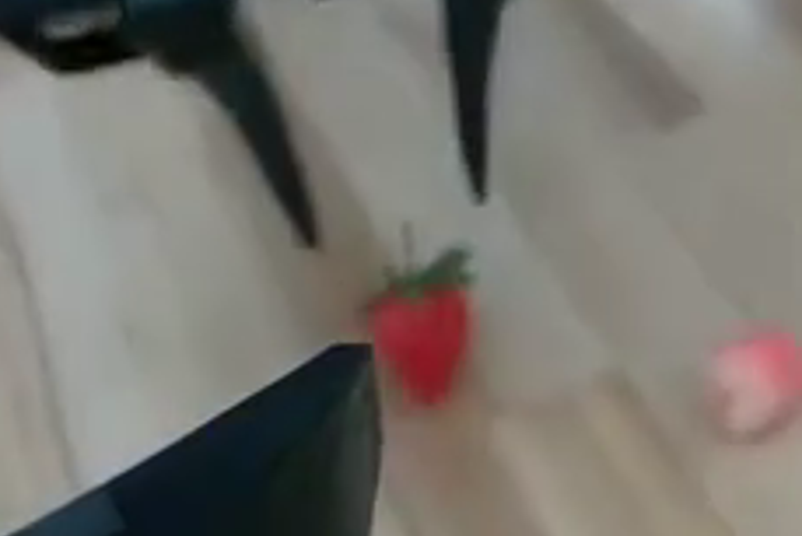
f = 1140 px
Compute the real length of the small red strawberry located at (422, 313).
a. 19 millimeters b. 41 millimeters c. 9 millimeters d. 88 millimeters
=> b
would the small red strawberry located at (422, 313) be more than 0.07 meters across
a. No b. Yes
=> a
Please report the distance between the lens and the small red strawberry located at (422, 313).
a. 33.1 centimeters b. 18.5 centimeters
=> a
